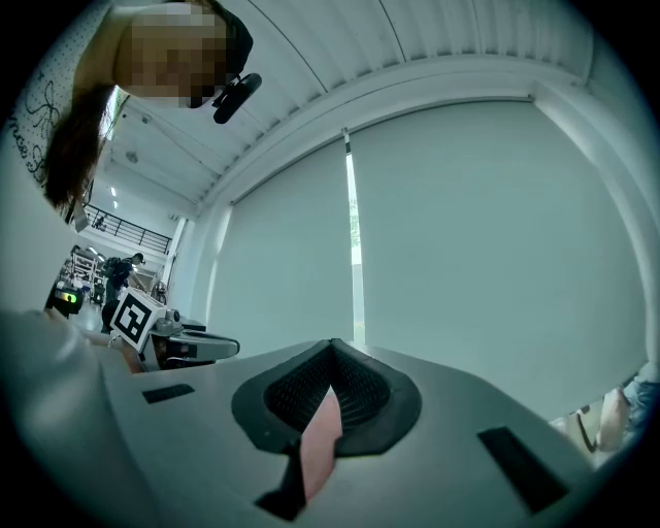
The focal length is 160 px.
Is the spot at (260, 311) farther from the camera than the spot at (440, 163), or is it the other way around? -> the spot at (260, 311)
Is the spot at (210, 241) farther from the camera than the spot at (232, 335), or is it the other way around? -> the spot at (210, 241)
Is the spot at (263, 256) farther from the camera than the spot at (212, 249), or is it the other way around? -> the spot at (212, 249)
